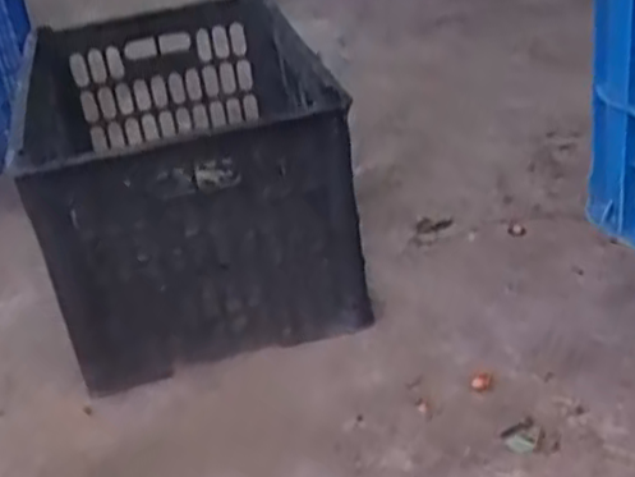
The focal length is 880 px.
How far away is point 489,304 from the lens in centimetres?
107.9

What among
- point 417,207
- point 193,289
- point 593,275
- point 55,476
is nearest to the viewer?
point 55,476

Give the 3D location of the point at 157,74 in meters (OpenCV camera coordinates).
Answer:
(-0.225, -0.231, 1.259)

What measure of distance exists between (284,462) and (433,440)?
6.01 inches

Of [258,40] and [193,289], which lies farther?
[258,40]

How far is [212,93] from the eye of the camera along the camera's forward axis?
1.29 meters

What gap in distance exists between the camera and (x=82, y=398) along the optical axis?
98.4 centimetres

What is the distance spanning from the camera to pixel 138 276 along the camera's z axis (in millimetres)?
967

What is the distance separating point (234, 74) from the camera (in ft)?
4.20

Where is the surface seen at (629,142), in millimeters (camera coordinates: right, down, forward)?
(210, -64, 588)

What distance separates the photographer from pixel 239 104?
1.31 meters

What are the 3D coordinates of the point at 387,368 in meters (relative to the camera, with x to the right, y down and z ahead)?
(0.081, 0.150, 1.003)

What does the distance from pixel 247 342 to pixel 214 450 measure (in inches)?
6.51

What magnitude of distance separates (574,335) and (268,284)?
360mm

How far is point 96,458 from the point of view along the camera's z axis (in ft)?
2.95

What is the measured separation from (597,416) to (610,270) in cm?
27.0

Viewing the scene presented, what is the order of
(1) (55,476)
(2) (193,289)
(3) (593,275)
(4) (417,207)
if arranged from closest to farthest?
(1) (55,476), (2) (193,289), (3) (593,275), (4) (417,207)

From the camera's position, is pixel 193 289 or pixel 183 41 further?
pixel 183 41

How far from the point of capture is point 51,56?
1196 millimetres

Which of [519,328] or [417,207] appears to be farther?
[417,207]

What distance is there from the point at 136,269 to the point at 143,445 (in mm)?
188

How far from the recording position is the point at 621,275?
1100mm

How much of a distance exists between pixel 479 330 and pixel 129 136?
59.7cm
